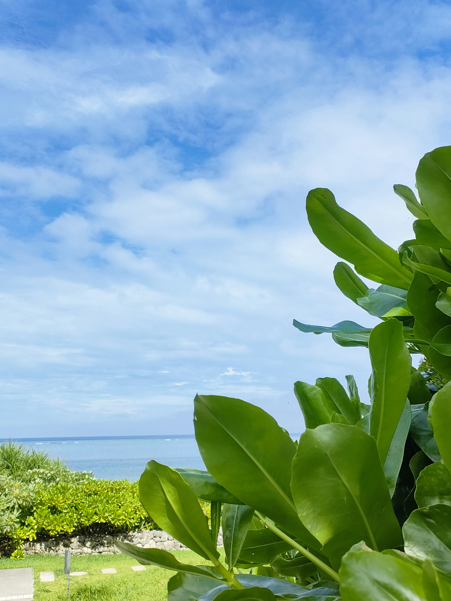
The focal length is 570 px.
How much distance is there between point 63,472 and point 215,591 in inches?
475

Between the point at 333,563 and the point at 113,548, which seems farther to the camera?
the point at 113,548

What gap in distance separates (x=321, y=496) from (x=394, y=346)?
10cm

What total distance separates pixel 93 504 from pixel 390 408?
33.9 ft

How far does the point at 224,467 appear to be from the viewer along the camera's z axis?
14.2 inches

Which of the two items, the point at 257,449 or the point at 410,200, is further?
the point at 410,200

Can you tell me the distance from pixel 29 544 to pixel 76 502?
1.14 m

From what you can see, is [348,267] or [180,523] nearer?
[180,523]

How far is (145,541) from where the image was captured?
10.1m

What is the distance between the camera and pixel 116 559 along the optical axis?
10.1 m

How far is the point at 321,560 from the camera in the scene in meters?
0.44

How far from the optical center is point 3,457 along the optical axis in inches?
455

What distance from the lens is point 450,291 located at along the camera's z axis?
45 cm

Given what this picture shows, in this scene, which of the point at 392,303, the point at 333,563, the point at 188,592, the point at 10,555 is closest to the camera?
the point at 333,563

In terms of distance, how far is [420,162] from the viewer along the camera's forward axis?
364 millimetres

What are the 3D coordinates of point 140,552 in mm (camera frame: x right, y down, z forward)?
(-57, 171, 390)

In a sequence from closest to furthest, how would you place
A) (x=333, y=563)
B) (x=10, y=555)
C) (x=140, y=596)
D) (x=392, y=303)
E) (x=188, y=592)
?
(x=333, y=563) → (x=188, y=592) → (x=392, y=303) → (x=140, y=596) → (x=10, y=555)

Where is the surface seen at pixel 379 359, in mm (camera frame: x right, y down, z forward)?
(98, 38, 358)

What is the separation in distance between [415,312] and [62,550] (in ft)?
36.6

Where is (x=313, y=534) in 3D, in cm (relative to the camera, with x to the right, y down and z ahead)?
(5, 14, 33)

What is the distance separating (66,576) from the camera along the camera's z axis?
837 centimetres

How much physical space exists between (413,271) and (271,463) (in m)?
0.23

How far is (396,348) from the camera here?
35cm
